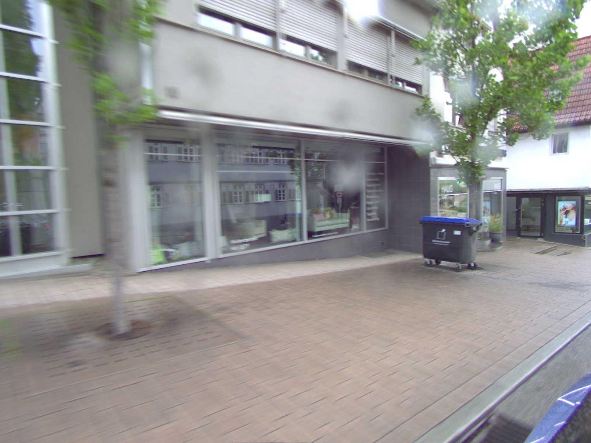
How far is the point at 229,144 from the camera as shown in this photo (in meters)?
8.17

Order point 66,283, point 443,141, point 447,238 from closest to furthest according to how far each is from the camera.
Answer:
point 66,283, point 447,238, point 443,141

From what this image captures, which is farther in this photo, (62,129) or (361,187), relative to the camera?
(361,187)

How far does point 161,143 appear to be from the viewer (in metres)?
7.61

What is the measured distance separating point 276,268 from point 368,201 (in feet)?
16.1

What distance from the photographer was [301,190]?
32.4ft

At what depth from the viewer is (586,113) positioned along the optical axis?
17723 mm

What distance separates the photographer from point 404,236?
41.6 feet

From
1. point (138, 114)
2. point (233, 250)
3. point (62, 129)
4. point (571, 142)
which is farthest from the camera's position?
point (571, 142)

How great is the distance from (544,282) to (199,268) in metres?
7.42

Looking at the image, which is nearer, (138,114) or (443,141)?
(138,114)

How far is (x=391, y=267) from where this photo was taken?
9.38m

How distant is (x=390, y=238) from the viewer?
42.4 ft

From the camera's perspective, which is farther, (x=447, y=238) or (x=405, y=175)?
(x=405, y=175)

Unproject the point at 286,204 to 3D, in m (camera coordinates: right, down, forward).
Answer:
(-0.27, -0.49, 10.68)

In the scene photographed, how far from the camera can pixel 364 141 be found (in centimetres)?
1164

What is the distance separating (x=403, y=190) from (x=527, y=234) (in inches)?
454

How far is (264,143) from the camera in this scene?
8.98 m

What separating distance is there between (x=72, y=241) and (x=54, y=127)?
7.21 ft

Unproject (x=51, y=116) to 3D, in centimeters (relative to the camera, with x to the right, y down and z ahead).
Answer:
(-417, -174, 605)

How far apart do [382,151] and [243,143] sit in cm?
610

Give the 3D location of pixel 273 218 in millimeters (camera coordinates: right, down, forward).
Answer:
(-842, -111, 13632)

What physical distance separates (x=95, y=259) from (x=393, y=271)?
21.2ft
